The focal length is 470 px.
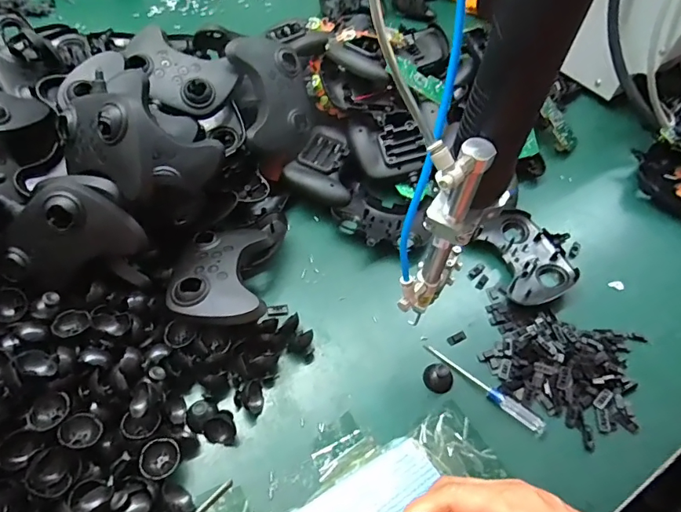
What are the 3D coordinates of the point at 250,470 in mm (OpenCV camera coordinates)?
(-70, 167, 365)

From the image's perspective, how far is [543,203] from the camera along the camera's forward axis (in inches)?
23.40

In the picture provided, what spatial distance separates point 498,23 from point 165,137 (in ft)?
1.078

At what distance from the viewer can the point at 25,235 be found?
1.235 ft

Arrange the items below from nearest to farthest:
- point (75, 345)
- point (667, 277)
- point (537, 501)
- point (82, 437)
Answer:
point (537, 501)
point (82, 437)
point (75, 345)
point (667, 277)

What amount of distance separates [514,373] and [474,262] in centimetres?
13.2

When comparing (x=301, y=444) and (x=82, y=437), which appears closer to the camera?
(x=82, y=437)

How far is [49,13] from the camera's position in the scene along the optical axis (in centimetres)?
76.8

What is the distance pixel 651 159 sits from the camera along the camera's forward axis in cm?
66.9

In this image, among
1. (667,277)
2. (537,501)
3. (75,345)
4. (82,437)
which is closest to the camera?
(537,501)

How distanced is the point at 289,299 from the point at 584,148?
0.513 metres

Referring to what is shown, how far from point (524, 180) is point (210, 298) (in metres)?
0.423

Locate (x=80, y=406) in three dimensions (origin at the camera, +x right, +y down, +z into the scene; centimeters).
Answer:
(-19.5, 11.3, 35.0)

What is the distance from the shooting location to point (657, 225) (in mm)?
570

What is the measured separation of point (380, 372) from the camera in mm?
423

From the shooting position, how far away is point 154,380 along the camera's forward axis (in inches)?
14.74

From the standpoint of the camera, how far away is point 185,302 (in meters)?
0.406

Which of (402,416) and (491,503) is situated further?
(402,416)

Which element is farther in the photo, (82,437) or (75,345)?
(75,345)

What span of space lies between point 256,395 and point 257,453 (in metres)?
0.046

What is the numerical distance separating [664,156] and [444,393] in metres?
0.494

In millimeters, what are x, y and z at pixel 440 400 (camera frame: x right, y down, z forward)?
(89, 128, 415)

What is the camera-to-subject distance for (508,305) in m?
0.480
